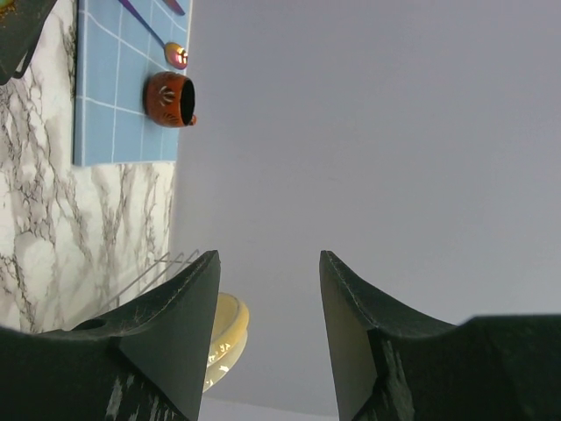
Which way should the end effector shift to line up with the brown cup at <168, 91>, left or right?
left
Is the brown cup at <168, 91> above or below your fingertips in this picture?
above
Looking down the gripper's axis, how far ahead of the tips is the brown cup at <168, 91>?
37.0 centimetres
